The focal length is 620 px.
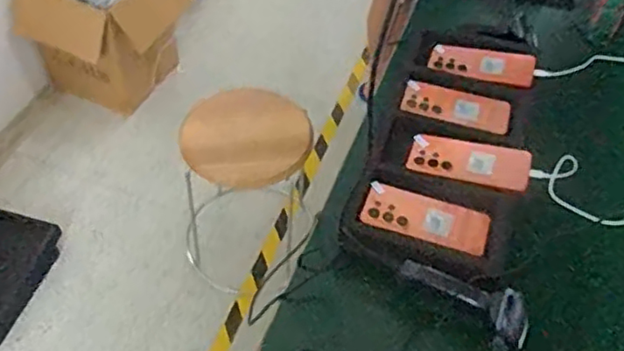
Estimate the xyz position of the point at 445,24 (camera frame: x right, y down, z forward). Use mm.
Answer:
(274, -310, 1280)

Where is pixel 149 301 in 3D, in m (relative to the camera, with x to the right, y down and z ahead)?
(-0.407, 0.315, 1.527)

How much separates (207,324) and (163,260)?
230mm

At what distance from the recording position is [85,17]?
1.645 m

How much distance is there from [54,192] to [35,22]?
1.542 ft

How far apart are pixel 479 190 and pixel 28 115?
143.7 centimetres

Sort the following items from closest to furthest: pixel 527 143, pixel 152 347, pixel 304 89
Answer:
pixel 527 143
pixel 152 347
pixel 304 89

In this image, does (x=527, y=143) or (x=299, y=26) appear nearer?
(x=527, y=143)

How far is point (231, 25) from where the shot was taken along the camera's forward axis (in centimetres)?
210.1

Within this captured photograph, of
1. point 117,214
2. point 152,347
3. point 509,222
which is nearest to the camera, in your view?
point 509,222

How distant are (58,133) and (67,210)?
24.0 cm

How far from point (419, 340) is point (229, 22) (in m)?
1.609

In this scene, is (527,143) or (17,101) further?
(17,101)

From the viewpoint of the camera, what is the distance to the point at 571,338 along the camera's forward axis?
0.717 metres

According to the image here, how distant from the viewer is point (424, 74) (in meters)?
1.023

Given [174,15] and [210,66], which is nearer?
[174,15]

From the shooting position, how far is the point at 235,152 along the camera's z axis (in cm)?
129.5

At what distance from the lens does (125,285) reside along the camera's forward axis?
61.29 inches

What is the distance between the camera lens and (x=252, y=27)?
6.836 feet

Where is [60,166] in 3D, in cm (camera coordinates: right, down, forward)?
(-73.0, -2.5, 177.8)

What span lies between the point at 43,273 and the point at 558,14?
51.64 inches

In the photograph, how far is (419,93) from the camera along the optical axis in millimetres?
978

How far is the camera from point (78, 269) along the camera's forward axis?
1582 millimetres
